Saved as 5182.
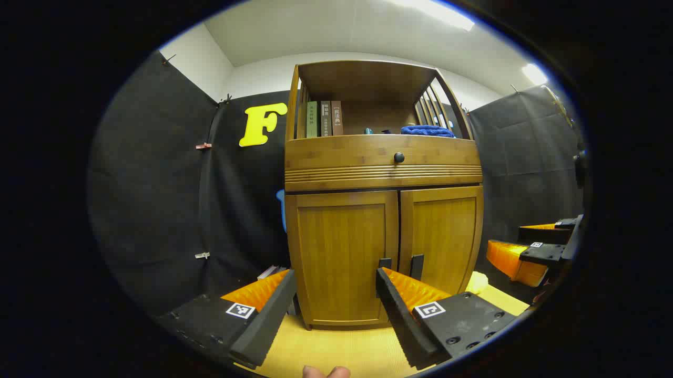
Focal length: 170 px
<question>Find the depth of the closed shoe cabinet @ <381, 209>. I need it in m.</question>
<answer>0.392 metres.</answer>
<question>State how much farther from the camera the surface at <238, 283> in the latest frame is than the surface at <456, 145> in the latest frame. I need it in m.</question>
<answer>0.397 metres.</answer>
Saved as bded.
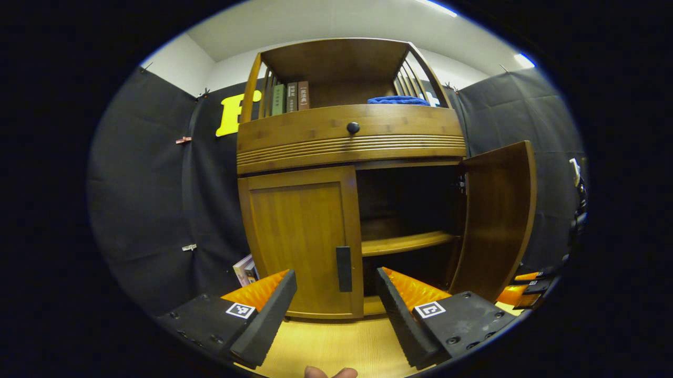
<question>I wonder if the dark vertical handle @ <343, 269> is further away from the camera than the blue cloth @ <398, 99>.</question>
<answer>No.</answer>
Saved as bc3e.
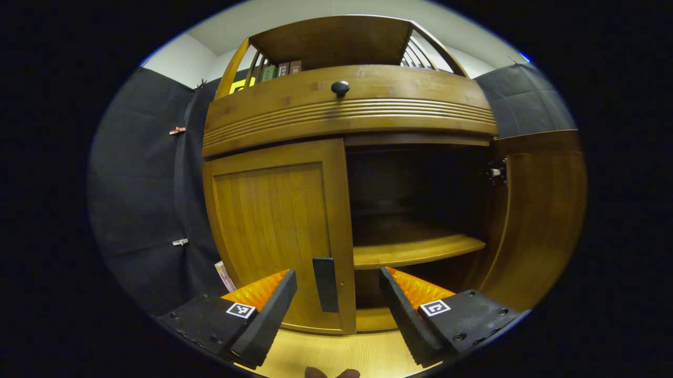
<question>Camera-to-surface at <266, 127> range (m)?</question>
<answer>0.232 metres.</answer>
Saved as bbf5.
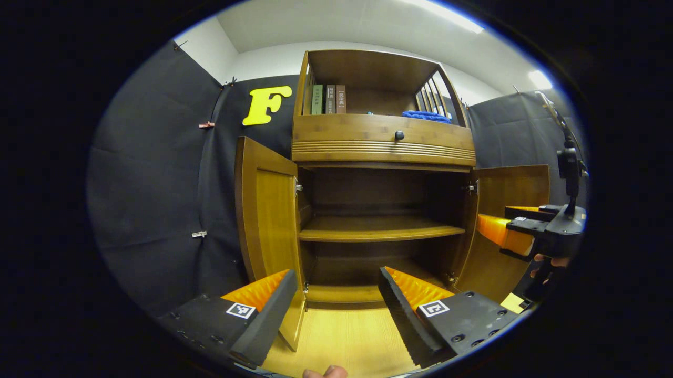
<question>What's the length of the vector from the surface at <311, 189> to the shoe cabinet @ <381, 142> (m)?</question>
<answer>0.390 metres.</answer>
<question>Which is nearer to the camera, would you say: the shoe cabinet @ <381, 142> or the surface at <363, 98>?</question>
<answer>The shoe cabinet @ <381, 142>.</answer>
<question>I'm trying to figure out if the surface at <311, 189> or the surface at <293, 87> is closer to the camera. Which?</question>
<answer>The surface at <311, 189>.</answer>
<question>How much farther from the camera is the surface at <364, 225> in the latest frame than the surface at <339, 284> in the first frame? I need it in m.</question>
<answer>0.168 metres.</answer>
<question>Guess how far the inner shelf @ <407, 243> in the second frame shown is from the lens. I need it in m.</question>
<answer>0.381 metres.</answer>
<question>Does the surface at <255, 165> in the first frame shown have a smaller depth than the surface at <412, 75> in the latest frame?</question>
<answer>No.</answer>
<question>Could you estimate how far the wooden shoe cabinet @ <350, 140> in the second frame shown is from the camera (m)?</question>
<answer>0.337 metres.</answer>
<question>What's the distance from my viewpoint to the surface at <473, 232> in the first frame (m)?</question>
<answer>0.363 metres.</answer>
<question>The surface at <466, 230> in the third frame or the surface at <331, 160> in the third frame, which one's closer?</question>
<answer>The surface at <331, 160> in the third frame.</answer>
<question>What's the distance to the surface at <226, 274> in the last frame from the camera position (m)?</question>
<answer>0.785 metres.</answer>
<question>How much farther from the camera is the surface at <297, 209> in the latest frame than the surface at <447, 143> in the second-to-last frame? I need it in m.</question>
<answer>0.218 metres.</answer>
